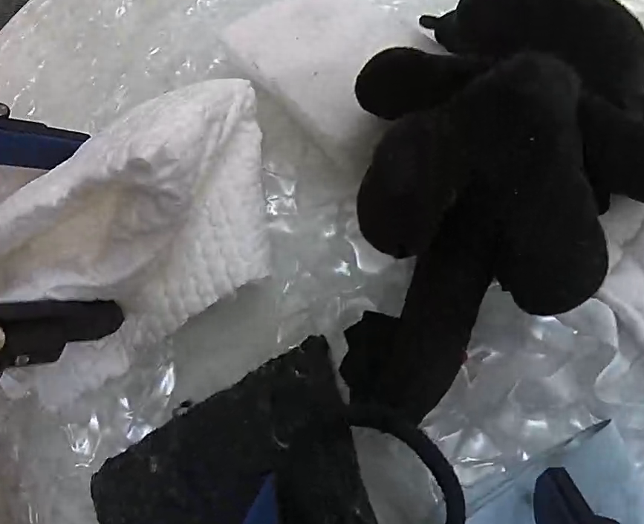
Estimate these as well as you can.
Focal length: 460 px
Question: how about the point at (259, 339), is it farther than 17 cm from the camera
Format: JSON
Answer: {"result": false}

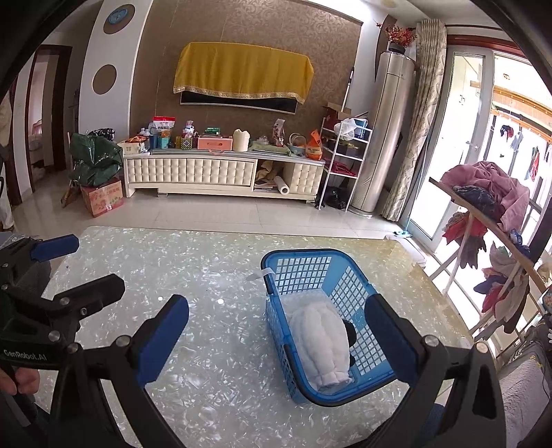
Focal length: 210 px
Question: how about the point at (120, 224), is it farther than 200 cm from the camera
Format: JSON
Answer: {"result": false}

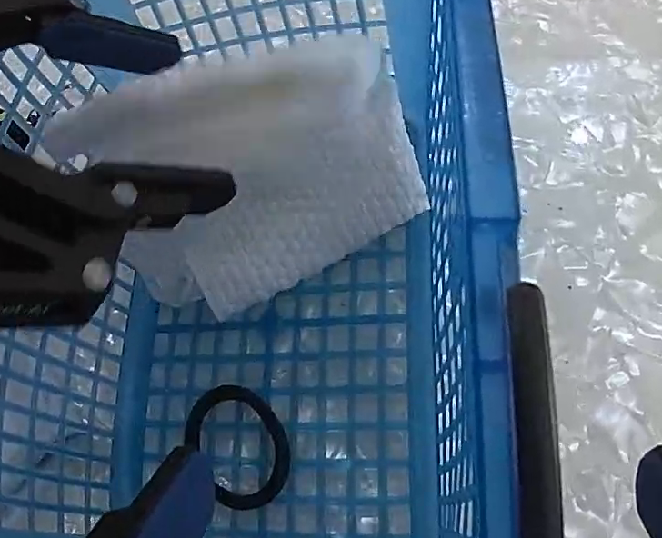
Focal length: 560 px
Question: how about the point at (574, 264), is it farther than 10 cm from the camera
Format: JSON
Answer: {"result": true}

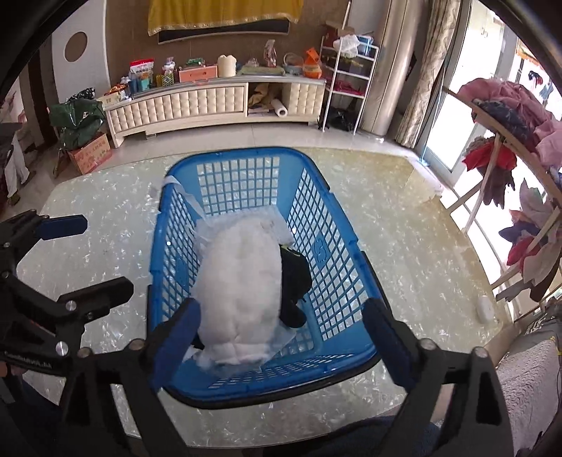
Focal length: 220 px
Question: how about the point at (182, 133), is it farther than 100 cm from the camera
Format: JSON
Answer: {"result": true}

